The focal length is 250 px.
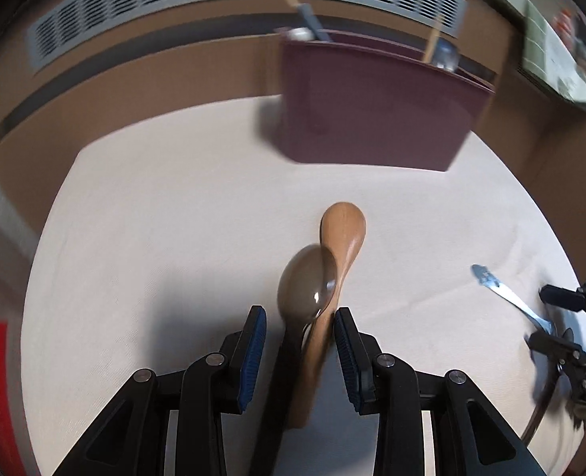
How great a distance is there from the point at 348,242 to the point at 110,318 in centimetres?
16.0

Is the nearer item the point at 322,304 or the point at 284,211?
the point at 322,304

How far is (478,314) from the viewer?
12.9 cm

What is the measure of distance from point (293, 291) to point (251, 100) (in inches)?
9.98

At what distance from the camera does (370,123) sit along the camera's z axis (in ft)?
0.56

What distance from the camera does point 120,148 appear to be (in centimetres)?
21.6

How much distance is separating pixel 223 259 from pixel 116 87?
0.27 meters

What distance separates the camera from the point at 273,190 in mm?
181

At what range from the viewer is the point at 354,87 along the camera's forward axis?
14.4 cm

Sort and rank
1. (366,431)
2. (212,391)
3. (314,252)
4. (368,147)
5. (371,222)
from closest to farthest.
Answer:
1. (212,391)
2. (366,431)
3. (314,252)
4. (371,222)
5. (368,147)

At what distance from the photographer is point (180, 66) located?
214 millimetres

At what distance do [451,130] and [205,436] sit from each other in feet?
0.84

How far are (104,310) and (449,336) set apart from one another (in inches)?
8.66

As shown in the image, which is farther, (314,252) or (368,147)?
(368,147)

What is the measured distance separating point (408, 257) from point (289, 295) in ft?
0.28

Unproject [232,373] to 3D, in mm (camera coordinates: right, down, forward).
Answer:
(-20, 44, 70)

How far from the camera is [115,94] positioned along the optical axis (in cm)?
20.4

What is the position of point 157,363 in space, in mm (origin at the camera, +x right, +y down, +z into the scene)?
(-75, 67, 106)

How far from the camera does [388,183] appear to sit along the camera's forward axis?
19.5 cm

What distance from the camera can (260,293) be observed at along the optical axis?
0.14 metres

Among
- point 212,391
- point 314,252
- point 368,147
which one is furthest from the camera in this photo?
point 368,147

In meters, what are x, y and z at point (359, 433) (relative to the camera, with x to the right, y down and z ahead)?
(0.033, 0.098, 0.091)

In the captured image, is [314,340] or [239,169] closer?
[314,340]
